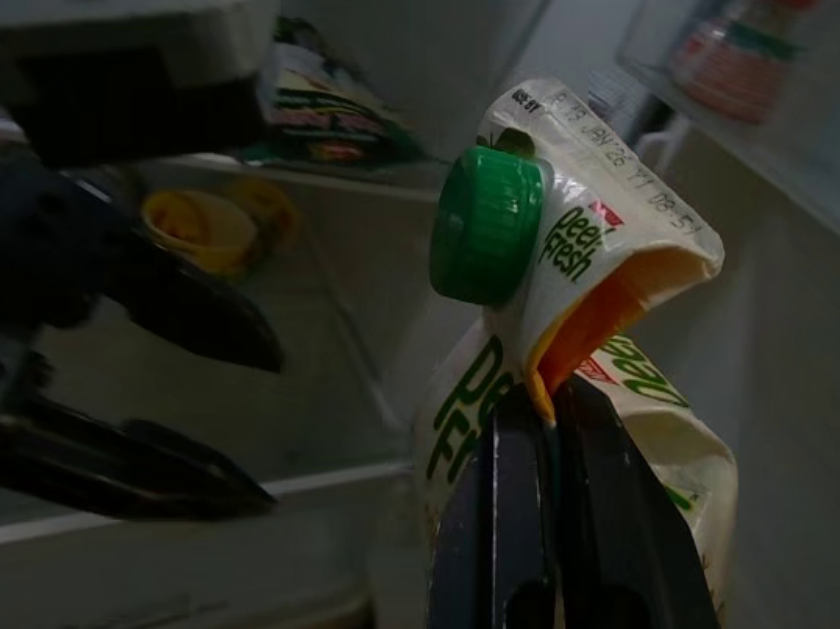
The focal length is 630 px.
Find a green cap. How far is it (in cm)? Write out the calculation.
Pixel: (494, 189)
Opposite edges: (468, 302), (502, 153)
Size in pixels = √((502 - 468)² + (302 - 153)²) = 153 px
Actual size ≈ 2.6 cm
Distance from the camera = focal length × actual size / size in pixels = 630 × 2.6 / 153 = 10.7 cm
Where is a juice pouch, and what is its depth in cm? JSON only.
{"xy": [559, 233], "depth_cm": 9.6}
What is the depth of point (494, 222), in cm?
10.0
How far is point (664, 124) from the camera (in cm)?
32.4
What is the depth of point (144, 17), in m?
0.105
